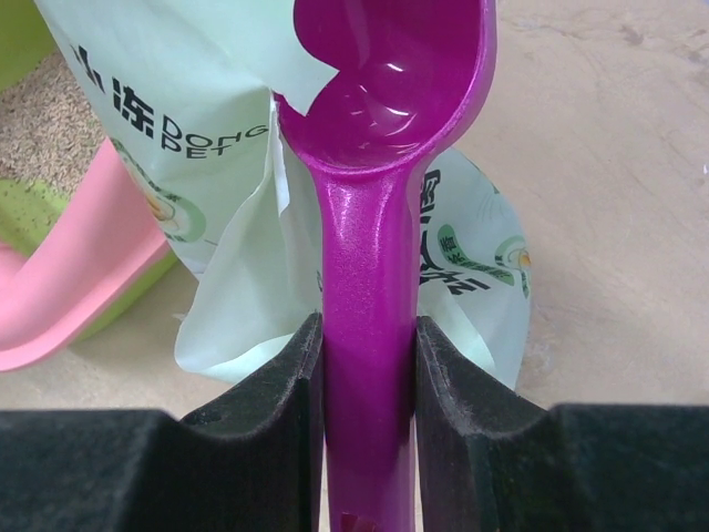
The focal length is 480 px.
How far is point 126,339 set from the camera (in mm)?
375

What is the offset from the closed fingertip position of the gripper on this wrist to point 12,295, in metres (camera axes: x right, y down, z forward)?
(-0.201, -0.001, 0.133)

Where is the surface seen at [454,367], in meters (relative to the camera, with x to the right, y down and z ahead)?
(0.021, 0.021, 0.098)

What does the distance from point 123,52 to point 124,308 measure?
0.290 meters

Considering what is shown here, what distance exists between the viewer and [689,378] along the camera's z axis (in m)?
0.341

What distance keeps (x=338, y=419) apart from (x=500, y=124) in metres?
0.343

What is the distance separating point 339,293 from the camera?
4.61 inches

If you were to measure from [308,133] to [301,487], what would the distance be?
0.078 metres

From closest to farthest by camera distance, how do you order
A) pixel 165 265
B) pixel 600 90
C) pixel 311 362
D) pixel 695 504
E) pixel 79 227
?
pixel 695 504 → pixel 311 362 → pixel 79 227 → pixel 165 265 → pixel 600 90

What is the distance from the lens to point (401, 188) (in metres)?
0.110

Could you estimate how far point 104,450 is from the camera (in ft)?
0.108

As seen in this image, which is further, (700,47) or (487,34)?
(700,47)

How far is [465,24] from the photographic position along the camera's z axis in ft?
0.349

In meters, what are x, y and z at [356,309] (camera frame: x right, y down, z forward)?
(0.001, 0.011, 0.117)

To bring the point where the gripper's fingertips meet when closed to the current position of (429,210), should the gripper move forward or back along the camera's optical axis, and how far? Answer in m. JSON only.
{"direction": "forward", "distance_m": 0.034}

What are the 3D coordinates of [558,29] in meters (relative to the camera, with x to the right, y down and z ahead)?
(0.182, -0.210, 0.419)

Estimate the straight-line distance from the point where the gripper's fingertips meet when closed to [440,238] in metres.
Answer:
0.054

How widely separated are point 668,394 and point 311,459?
1.144 feet

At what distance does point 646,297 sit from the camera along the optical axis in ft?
1.173

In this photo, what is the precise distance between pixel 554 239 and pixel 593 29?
202 millimetres

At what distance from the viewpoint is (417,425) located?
11.3 centimetres

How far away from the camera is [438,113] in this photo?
0.112 metres

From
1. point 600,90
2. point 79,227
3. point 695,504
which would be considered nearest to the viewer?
point 695,504

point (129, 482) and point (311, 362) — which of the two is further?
point (311, 362)

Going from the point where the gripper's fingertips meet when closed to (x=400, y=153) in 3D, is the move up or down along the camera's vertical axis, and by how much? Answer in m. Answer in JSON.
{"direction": "up", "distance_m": 0.044}

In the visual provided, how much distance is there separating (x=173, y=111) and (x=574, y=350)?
32.7cm

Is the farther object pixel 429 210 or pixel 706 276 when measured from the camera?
pixel 706 276
